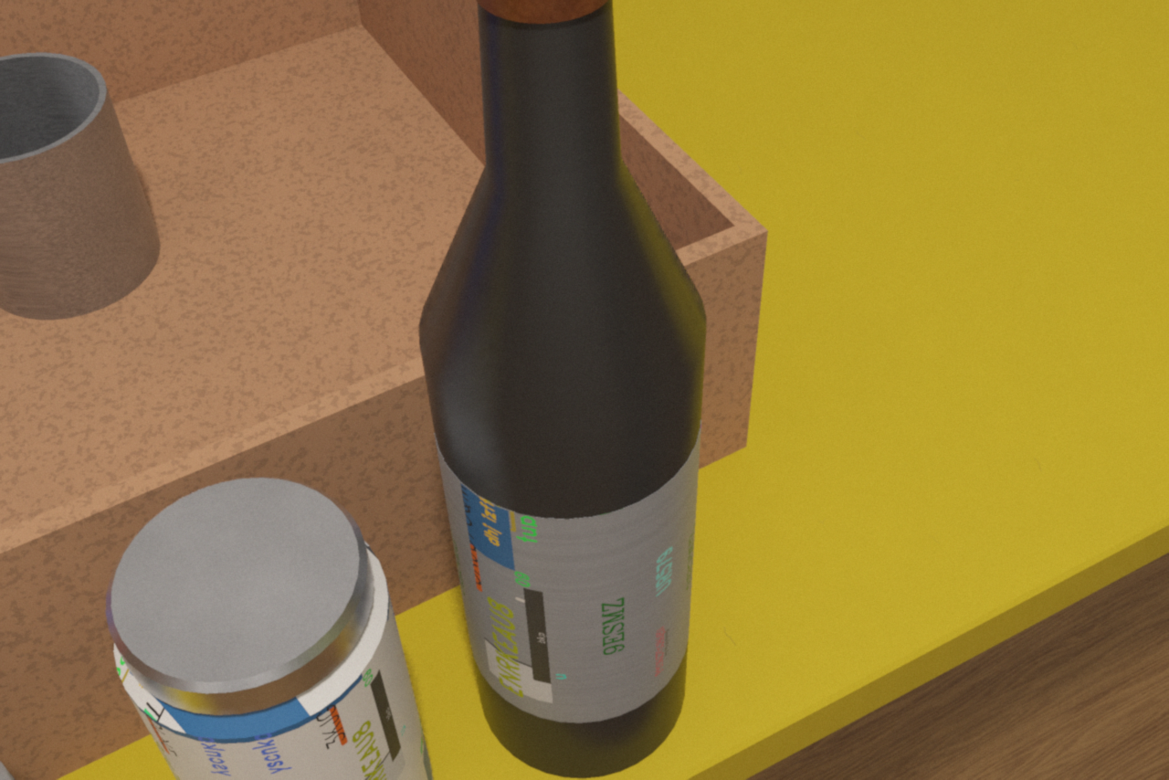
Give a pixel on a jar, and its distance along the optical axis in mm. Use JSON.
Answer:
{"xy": [264, 639], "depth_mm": 334}

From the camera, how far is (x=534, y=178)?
0.949 ft

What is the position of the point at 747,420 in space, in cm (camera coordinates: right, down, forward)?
(6.8, 1.3, 54.1)

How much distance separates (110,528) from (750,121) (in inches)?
17.21

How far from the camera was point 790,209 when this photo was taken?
0.66 meters

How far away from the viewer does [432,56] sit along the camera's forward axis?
690 mm

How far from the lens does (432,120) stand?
71.5cm

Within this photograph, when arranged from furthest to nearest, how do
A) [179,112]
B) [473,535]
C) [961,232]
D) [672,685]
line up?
1. [179,112]
2. [961,232]
3. [672,685]
4. [473,535]

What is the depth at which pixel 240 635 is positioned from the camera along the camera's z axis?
13.19 inches

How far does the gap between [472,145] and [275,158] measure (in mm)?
106

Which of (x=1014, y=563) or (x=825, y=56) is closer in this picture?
(x=1014, y=563)

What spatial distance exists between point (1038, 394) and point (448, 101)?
0.34 m

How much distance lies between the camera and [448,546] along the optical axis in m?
0.49

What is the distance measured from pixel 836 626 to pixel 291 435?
219 mm

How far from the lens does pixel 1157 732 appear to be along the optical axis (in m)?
1.43

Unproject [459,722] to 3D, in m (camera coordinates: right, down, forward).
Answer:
(-0.045, 0.120, 0.470)

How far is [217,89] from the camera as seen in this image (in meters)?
0.74
